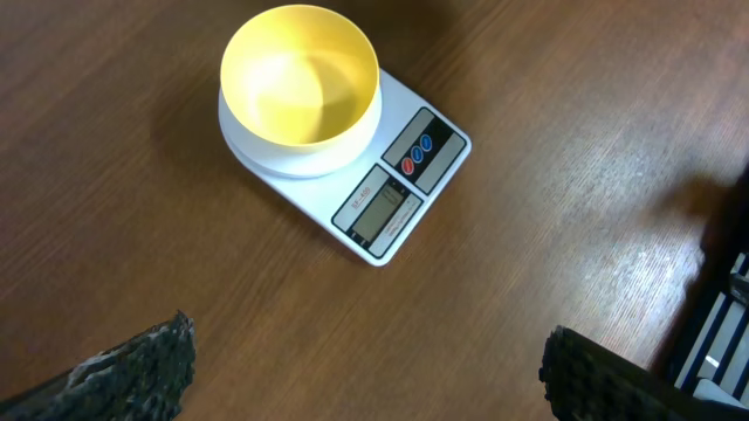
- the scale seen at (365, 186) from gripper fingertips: 0.25 metres
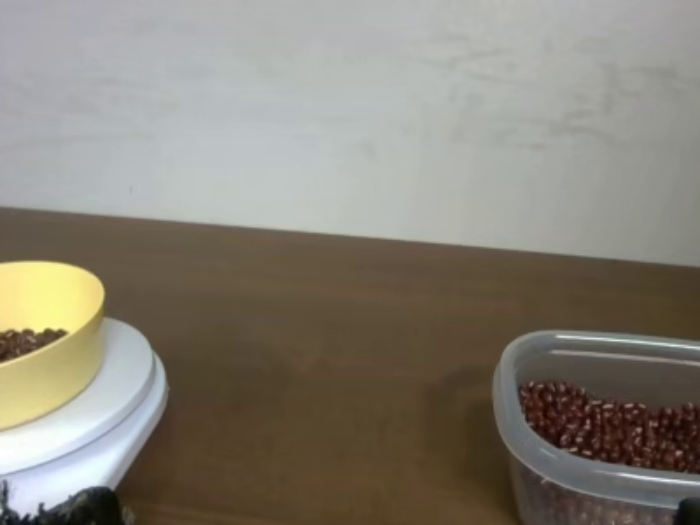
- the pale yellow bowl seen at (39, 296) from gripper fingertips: 0.35 metres
